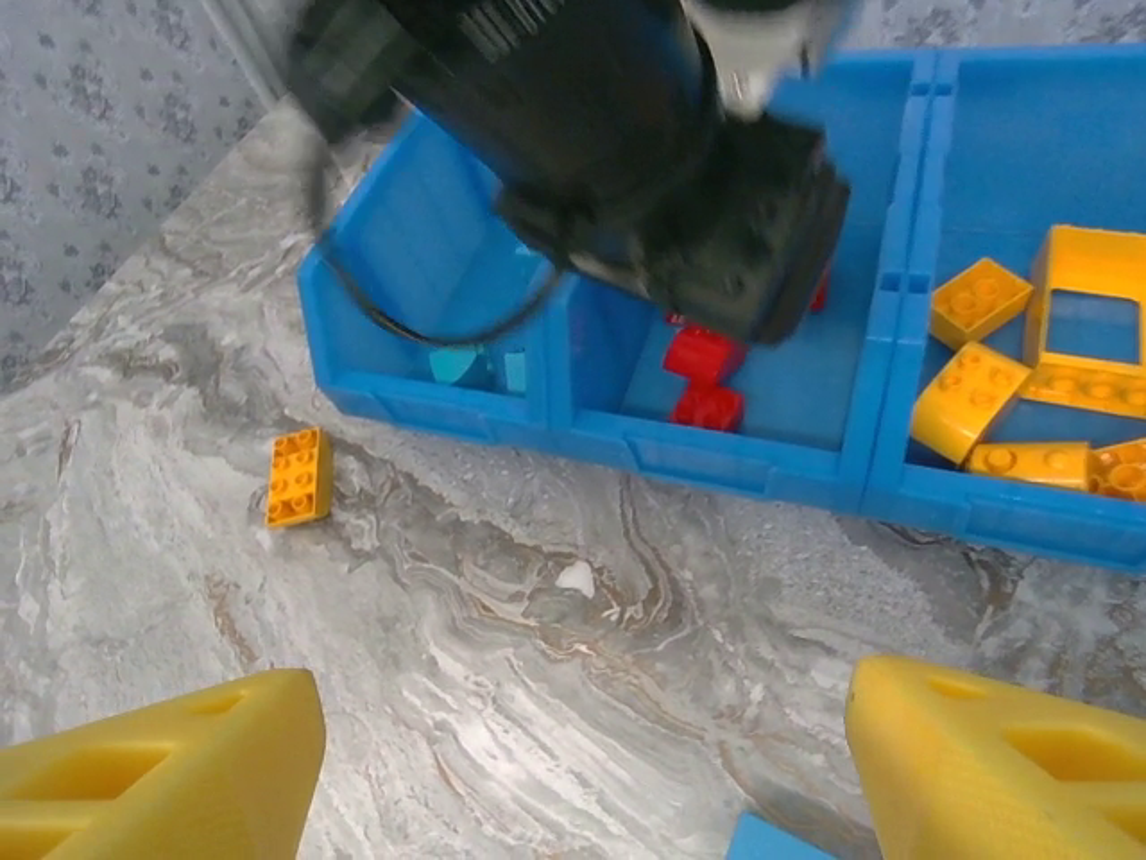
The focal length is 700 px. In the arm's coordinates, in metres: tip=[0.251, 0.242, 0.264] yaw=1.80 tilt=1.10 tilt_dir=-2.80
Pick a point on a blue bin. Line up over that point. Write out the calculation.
Blue bin: at (1035, 133)
Where the gripper would land: below the image
Error right in the image: about 0.218 m
Error up in the image: about 0.318 m
Image right, in the arm's axes = (cos(yaw), sin(yaw)) = (cos(1.80), sin(1.80)) = (-0.227, 0.974)
Image up, in the arm's axes = (-sin(yaw), cos(yaw)) = (-0.974, -0.227)
Move = error right * image right + error up * image up = 0.218 * (-0.227, 0.974) + 0.318 * (-0.974, -0.227) = (-0.359, 0.140) m
Goal = tip + move = (0.251, 0.242) + (-0.359, 0.140) = (-0.108, 0.382) m
Distance to move = sqrt((-0.359)^2 + 0.140^2) = 0.385 m
Lined up already (within 0.02 m)? 0.385 >= 0.02, so no
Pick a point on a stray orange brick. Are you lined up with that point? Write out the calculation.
Stray orange brick: at (299, 493)
Where the gripper would land: below the image
Error right in the image: about -0.220 m
Error up in the image: about 0.194 m
Image right, in the arm's axes = (cos(yaw), sin(yaw)) = (cos(1.80), sin(1.80)) = (-0.227, 0.974)
Image up, in the arm's axes = (-sin(yaw), cos(yaw)) = (-0.974, -0.227)
Move = error right * image right + error up * image up = -0.220 * (-0.227, 0.974) + 0.194 * (-0.974, -0.227) = (-0.139, -0.258) m
Goal = tip + move = (0.251, 0.242) + (-0.139, -0.258) = (0.112, -0.016) m
Distance to move = sqrt((-0.139)^2 + (-0.258)^2) = 0.293 m
Lined up (within 0.02 m)? 0.293 >= 0.02, so no
